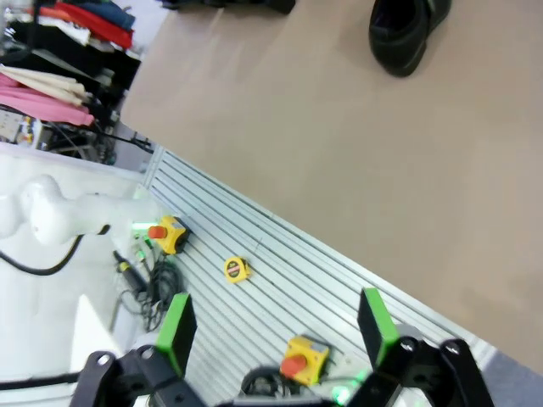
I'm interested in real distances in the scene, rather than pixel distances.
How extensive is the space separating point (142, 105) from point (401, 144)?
71.6cm

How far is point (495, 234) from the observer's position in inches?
12.76

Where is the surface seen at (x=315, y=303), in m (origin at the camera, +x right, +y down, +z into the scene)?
(0.089, 0.186, 0.604)

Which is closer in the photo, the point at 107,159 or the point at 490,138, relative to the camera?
the point at 490,138

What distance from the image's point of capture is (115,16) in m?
1.322

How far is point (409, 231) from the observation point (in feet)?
1.286

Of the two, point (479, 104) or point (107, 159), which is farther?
point (107, 159)

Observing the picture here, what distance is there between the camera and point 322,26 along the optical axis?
1.625ft

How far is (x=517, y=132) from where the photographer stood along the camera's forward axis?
1.020 ft

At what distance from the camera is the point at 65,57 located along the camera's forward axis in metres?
1.229

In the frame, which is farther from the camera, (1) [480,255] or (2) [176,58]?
(2) [176,58]

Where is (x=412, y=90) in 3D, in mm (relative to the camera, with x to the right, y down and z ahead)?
(210, -180, 401)

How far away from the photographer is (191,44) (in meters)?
0.709

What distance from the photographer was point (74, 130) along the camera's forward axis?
9.432 ft

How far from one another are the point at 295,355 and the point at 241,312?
0.206 m

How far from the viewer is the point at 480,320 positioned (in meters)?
0.320

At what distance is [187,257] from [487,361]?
2.474 feet

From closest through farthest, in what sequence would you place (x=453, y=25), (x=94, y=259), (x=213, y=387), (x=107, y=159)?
(x=453, y=25), (x=213, y=387), (x=94, y=259), (x=107, y=159)

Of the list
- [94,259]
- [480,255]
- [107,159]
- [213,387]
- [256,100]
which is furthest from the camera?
[107,159]

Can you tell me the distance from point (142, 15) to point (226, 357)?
147.35 inches

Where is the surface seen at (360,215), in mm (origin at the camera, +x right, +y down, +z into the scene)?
(129, 6, 434)

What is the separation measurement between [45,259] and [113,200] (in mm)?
1307

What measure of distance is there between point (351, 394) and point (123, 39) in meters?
1.910
